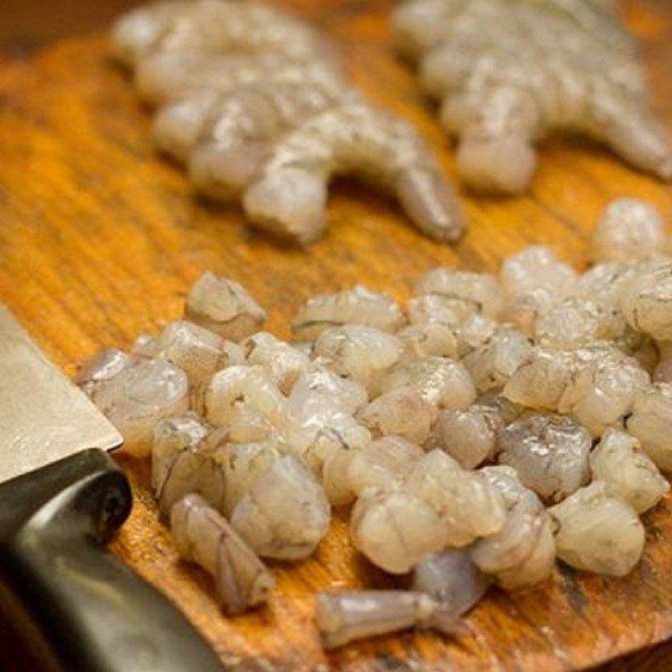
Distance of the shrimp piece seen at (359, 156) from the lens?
about 58.9cm
